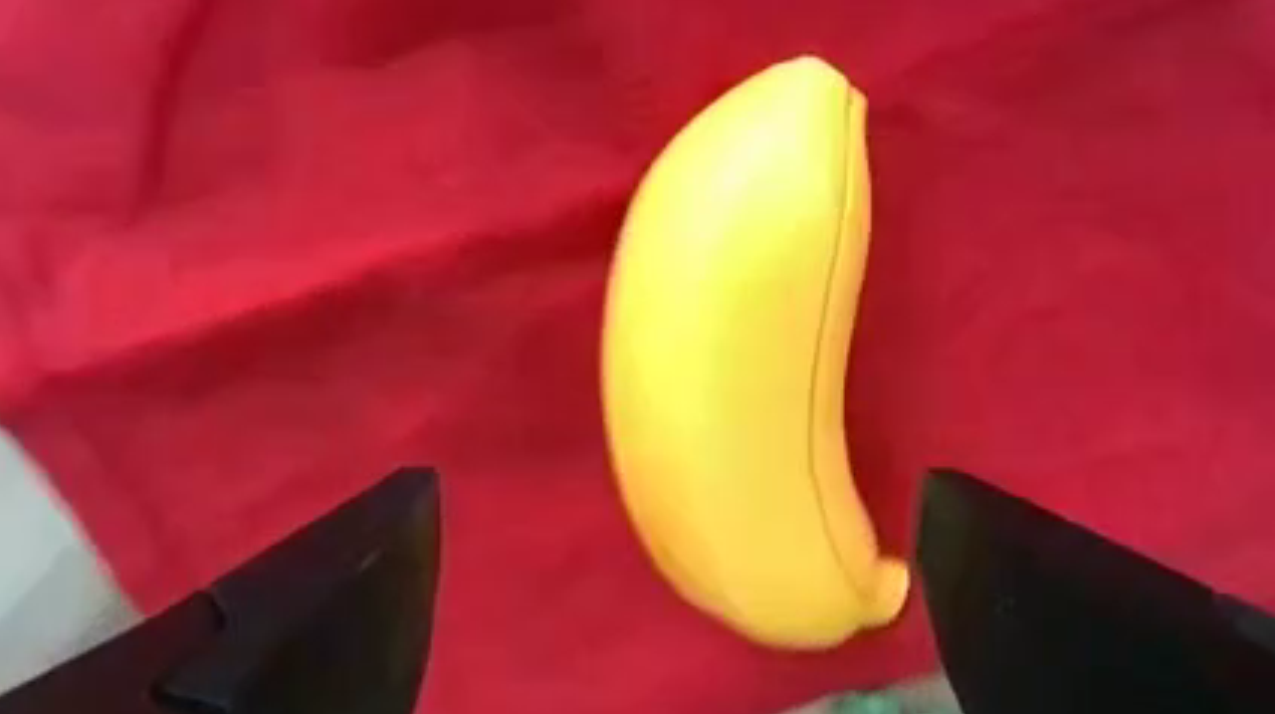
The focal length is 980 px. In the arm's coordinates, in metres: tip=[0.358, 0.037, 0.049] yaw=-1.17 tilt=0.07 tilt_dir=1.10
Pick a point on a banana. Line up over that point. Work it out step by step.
Banana: pixel (746, 224)
Where the gripper would land: (690, 424)
Offset right in the image ≈ 0.007 m
Offset up in the image ≈ 0.027 m
Image right, in the arm's axes = (cos(yaw), sin(yaw)) = (cos(-1.17), sin(-1.17)) = (0.390, -0.921)
Image up, in the arm's axes = (-sin(yaw), cos(yaw)) = (0.921, 0.390)
Move = offset right · image right + offset up · image up = 0.007 · (0.390, -0.921) + 0.027 · (0.921, 0.390) = (0.028, 0.004) m
Goal = tip + move = (0.358, 0.037) + (0.028, 0.004) = (0.386, 0.041) m
Length of the move = √(0.028² + 0.004²) = 0.028 m
Lined up before moving (within 0.02 m)? 0.028 ≥ 0.02, so no
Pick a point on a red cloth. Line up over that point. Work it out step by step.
Red cloth: pixel (263, 58)
Where the gripper would land: (690, 424)
Offset right in the image ≈ -0.066 m
Offset up in the image ≈ 0.050 m
Image right, in the arm's axes = (cos(yaw), sin(yaw)) = (cos(-1.17), sin(-1.17)) = (0.390, -0.921)
Image up, in the arm's axes = (-sin(yaw), cos(yaw)) = (0.921, 0.390)
Move = offset right · image right + offset up · image up = -0.066 · (0.390, -0.921) + 0.050 · (0.921, 0.390) = (0.020, 0.080) m
Goal = tip + move = (0.358, 0.037) + (0.020, 0.080) = (0.378, 0.117) m
Length of the move = √(0.020² + 0.080²) = 0.082 m
Lined up before moving (within 0.02 m)? 0.082 ≥ 0.02, so no
